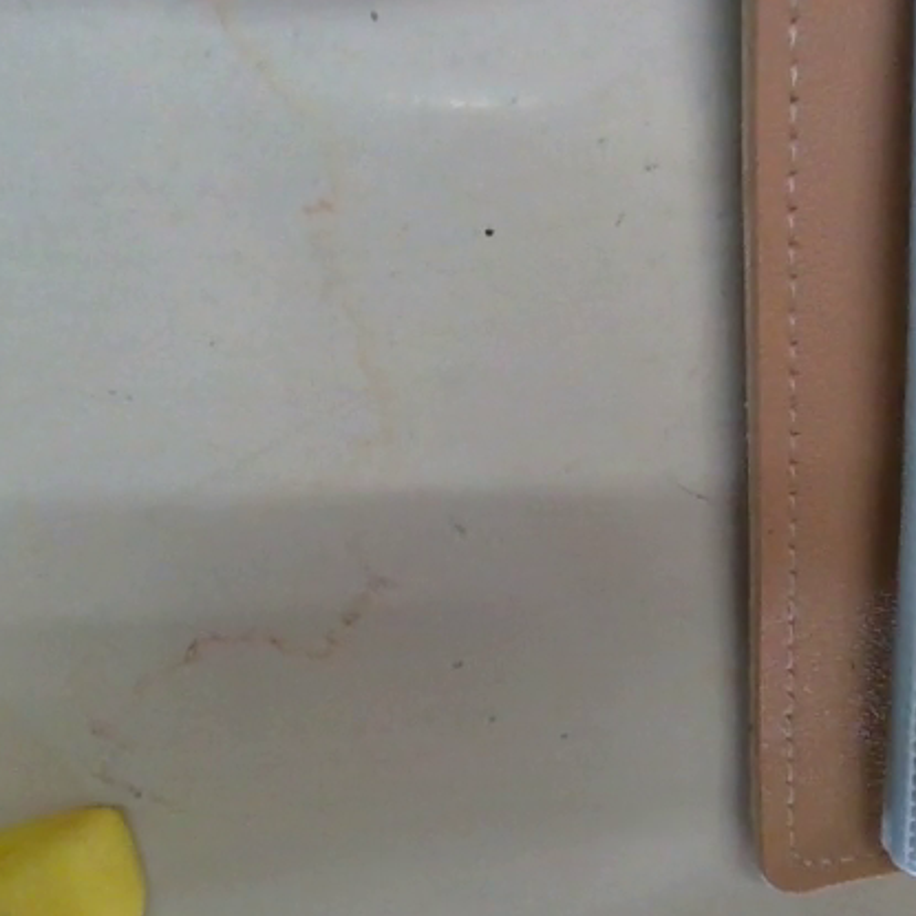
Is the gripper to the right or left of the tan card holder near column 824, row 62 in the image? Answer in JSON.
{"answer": "left"}

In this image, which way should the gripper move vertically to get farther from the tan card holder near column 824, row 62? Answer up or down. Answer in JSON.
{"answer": "down"}

